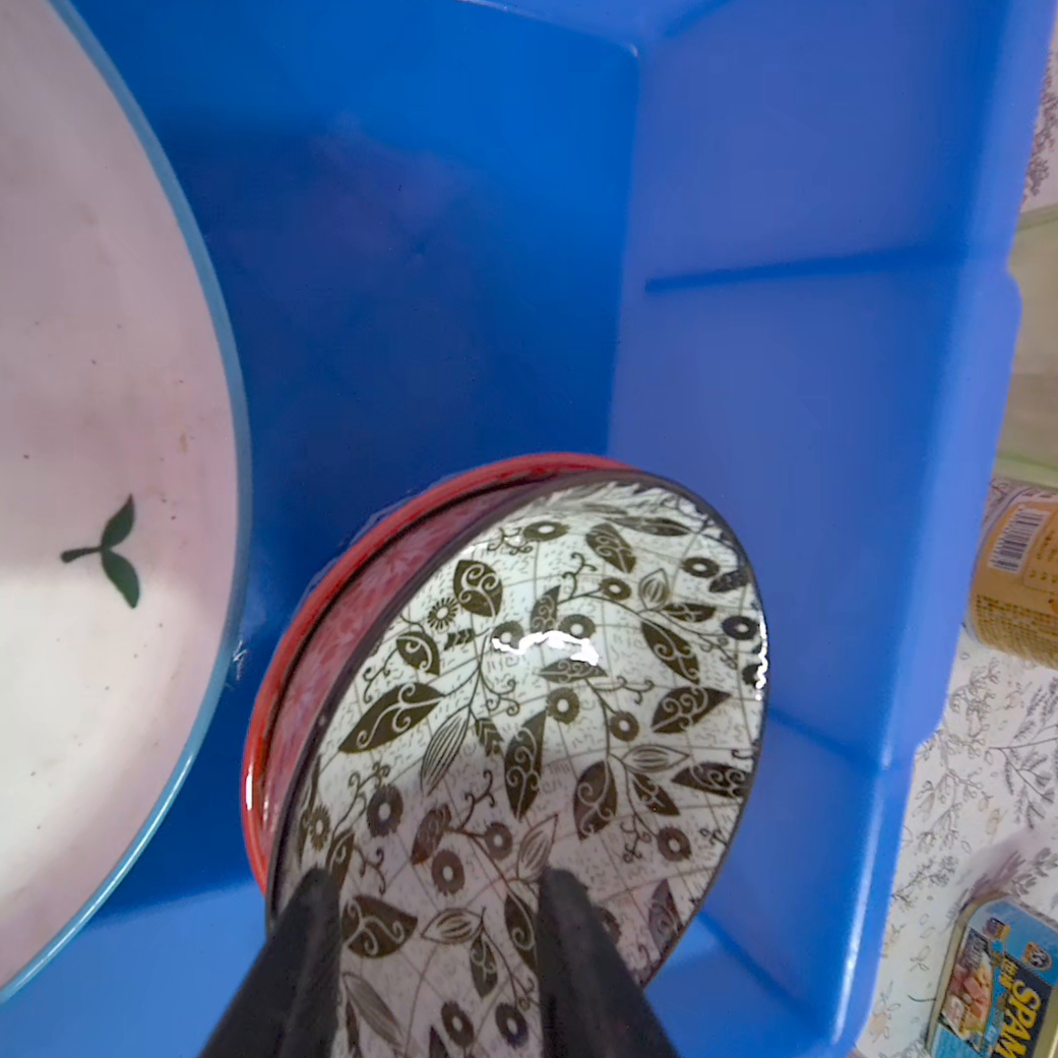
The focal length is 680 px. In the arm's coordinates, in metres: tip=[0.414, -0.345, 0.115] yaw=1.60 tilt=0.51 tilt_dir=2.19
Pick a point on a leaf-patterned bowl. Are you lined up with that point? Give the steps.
Leaf-patterned bowl: at (520, 683)
Spot straight below the gripper: (282, 657)
Offset right in the image: about 0.056 m
Offset up in the image: about -0.007 m
Image right, in the arm's axes = (cos(yaw), sin(yaw)) = (cos(1.60), sin(1.60)) = (-0.029, 1.000)
Image up, in the arm's axes = (-sin(yaw), cos(yaw)) = (-1.000, -0.029)
Move = offset right * image right + offset up * image up = 0.056 * (-0.029, 1.000) + (-0.007) * (-1.000, -0.029) = (0.005, 0.056) m
Target = tip + move = (0.414, -0.345) + (0.005, 0.056) = (0.419, -0.289) m
Length of the move = sqrt(0.005^2 + 0.056^2) = 0.056 m
Lined up (within 0.02 m)? 0.056 >= 0.02, so no
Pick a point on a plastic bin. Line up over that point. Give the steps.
Plastic bin: at (596, 145)
Spot straight below the gripper: (282, 657)
Offset right in the image: about 0.092 m
Offset up in the image: about 0.125 m
Image right, in the arm's axes = (cos(yaw), sin(yaw)) = (cos(1.60), sin(1.60)) = (-0.029, 1.000)
Image up, in the arm's axes = (-sin(yaw), cos(yaw)) = (-1.000, -0.029)
Move = offset right * image right + offset up * image up = 0.092 * (-0.029, 1.000) + 0.125 * (-1.000, -0.029) = (-0.128, 0.088) m
Target = tip + move = (0.414, -0.345) + (-0.128, 0.088) = (0.286, -0.257) m
Length of the move = sqrt((-0.128)^2 + 0.088^2) = 0.155 m
Lined up to begin with (within 0.02 m)? 0.155 >= 0.02, so no
